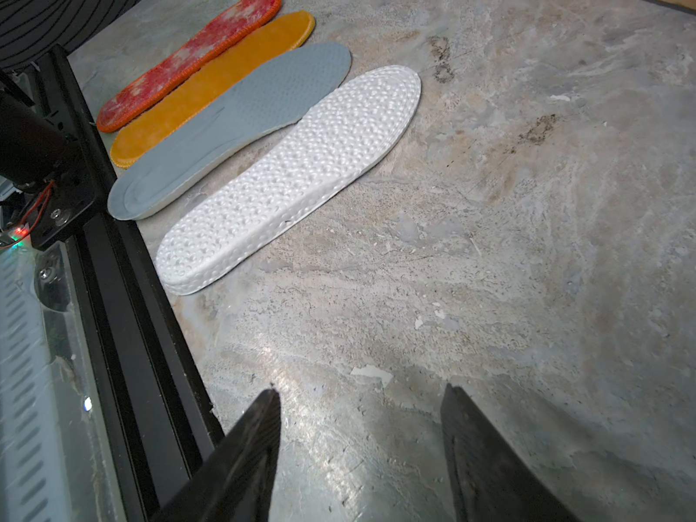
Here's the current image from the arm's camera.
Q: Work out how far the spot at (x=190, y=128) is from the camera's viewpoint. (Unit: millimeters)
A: Depth: 286 mm.
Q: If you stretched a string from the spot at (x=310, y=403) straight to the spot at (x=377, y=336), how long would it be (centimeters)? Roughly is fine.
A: roughly 5 cm
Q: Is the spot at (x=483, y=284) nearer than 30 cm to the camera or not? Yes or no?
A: Yes
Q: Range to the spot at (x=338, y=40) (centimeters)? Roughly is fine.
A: That's 29 cm.
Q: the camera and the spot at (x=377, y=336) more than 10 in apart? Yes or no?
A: No
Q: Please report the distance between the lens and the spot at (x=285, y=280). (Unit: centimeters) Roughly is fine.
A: Roughly 19 cm.
